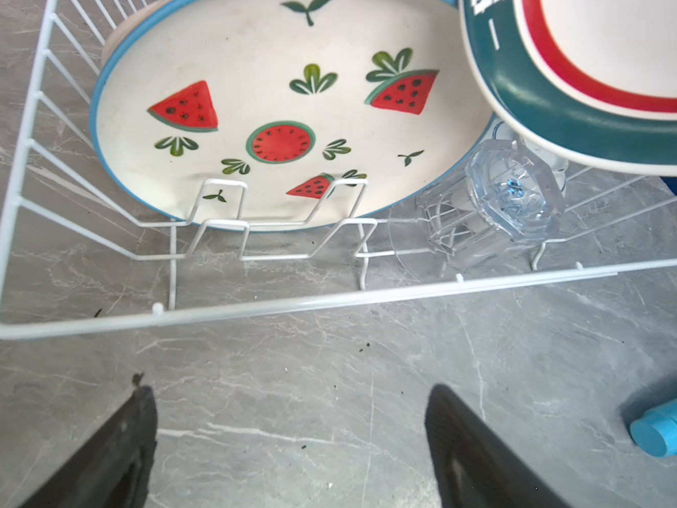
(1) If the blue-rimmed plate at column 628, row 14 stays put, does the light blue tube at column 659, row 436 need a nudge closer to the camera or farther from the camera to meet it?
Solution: closer
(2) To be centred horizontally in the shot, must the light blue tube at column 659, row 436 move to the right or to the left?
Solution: left
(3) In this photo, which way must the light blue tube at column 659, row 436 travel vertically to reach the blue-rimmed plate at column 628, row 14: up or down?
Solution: up
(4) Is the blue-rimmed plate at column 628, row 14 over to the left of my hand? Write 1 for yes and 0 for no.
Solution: 0
